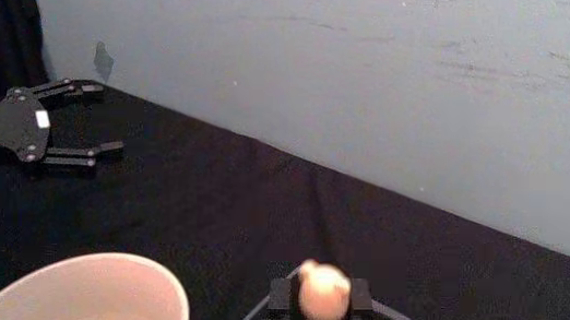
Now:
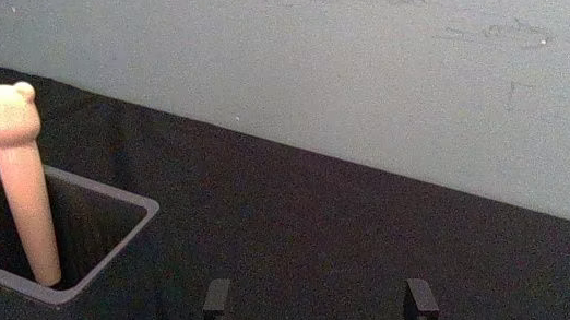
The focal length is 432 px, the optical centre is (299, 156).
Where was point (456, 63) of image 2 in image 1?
out of view
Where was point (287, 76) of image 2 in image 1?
[478, 157]
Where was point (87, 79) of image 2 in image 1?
[286, 142]
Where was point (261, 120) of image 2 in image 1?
[445, 195]
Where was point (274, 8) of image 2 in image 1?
[471, 93]
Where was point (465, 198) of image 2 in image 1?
out of view
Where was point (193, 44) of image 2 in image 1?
[386, 120]
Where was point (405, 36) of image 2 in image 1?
out of view
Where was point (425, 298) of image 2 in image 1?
on the gripper
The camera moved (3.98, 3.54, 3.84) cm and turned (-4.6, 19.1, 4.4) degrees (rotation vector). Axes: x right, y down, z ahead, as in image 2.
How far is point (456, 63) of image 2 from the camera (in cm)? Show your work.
Same point in image 1: out of view, so can't triangulate
Depth: about 37.5 cm
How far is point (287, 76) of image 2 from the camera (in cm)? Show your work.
Same point in image 1: (478, 157)
Lens distortion: small
Without the rotation = (478, 157) rotated by (4.6, -19.1, -4.4) degrees = (323, 116)
Shift in y = 116 - 76 = 40 px
Pixels from centre = 116 - 156 = -40 px
Depth = (focal length * move down - pixels from centre * move ahead) / shift = (432 * 3.54 - (-40) * 3.84) / 40 = (1529.28 - (-153.6)) / 40 = 1682.88 / 40 = 42.1 cm
